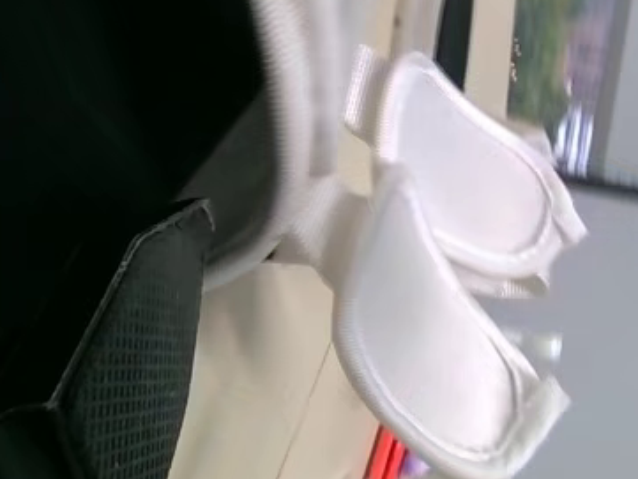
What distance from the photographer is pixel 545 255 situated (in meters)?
0.195

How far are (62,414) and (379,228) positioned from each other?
2.87 inches

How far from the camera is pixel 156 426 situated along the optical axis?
3.21 inches

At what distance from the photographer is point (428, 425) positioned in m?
0.132

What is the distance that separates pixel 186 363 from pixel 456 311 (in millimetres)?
70

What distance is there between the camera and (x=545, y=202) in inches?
7.90

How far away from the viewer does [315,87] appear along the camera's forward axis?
0.323 ft

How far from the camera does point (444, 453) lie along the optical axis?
133 mm

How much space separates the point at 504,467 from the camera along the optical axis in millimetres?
142

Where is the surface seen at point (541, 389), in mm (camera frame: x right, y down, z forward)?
(52, 35, 160)

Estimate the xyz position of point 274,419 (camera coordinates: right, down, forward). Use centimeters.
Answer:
(-1.9, 8.0, 31.6)

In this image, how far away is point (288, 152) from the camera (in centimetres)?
10.8

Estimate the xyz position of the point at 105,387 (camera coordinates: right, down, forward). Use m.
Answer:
(-0.020, 0.014, 0.067)

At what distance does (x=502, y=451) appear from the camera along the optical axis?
0.472 ft

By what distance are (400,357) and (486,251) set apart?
6.6 cm
